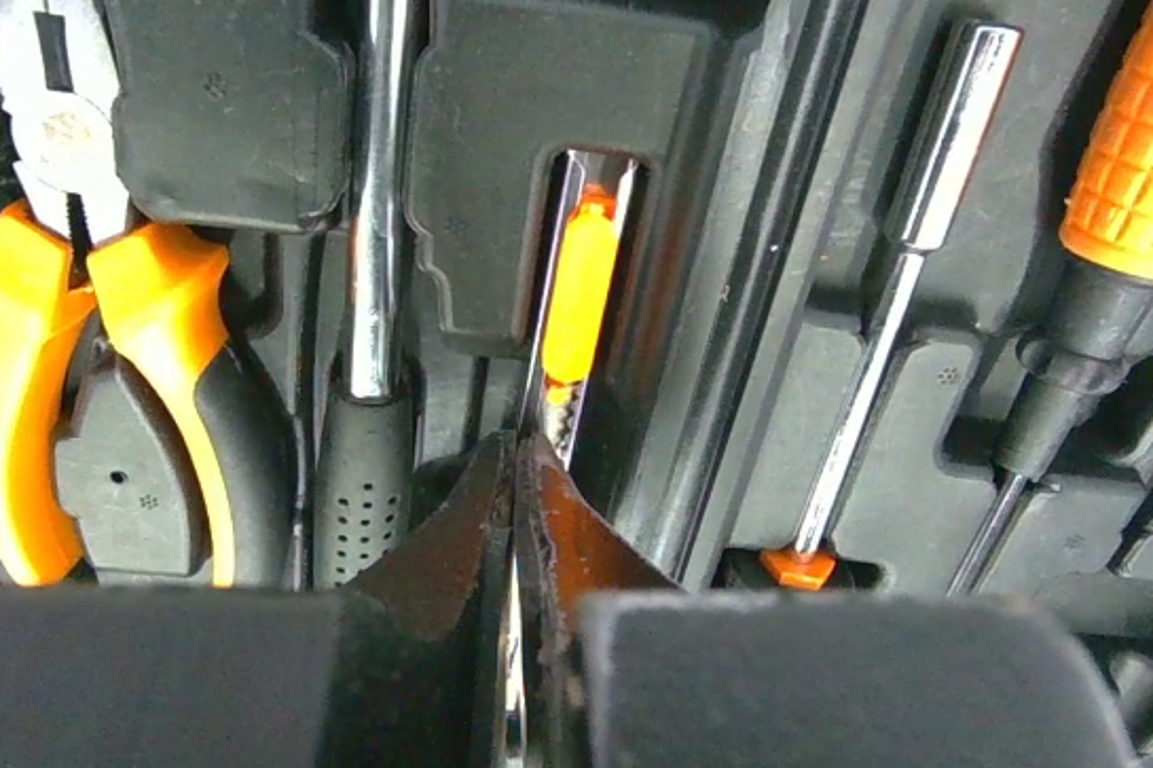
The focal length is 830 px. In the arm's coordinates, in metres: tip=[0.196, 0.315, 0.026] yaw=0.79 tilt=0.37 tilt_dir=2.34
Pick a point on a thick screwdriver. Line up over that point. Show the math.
Thick screwdriver: pixel (1128, 221)
Going straight down, the gripper lands at: (517, 402)
Error right in the picture ≈ 0.094 m
Error up in the picture ≈ 0.045 m
Picture right, in the arm's axes = (cos(yaw), sin(yaw)) = (cos(0.79), sin(0.79)) = (0.704, 0.710)
Picture up, in the arm's axes = (-sin(yaw), cos(yaw)) = (-0.710, 0.704)
Move = error right × picture right + error up × picture up = 0.094 × (0.704, 0.710) + 0.045 × (-0.710, 0.704) = (0.034, 0.098) m
Target = tip + move = (0.196, 0.315) + (0.034, 0.098) = (0.230, 0.413) m
Length of the move = √(0.034² + 0.098²) = 0.104 m
Already lined up (within 0.02 m)? 0.104 ≥ 0.02, so no
